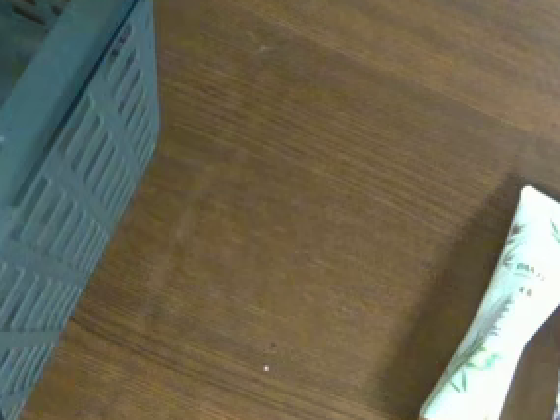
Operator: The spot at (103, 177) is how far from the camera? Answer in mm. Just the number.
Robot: 342
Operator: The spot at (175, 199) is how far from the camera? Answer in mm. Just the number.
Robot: 477
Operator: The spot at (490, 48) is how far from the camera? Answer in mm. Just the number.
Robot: 512
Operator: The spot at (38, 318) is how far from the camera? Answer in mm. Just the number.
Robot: 340
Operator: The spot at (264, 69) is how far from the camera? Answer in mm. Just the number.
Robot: 502
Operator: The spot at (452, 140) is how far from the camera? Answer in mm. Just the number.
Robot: 493
